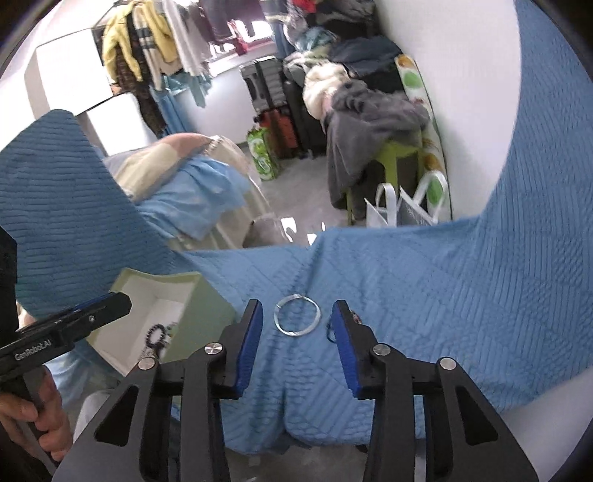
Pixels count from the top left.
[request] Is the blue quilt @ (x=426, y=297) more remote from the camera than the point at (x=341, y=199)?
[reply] No
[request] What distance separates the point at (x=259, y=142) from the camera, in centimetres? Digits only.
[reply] 134.9
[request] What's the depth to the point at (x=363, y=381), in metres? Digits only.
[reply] 0.063
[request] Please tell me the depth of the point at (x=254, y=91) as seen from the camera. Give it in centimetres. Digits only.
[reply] 131.8
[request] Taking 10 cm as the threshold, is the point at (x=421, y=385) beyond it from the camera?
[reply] No
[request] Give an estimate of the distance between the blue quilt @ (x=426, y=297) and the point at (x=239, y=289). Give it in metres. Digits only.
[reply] 0.313
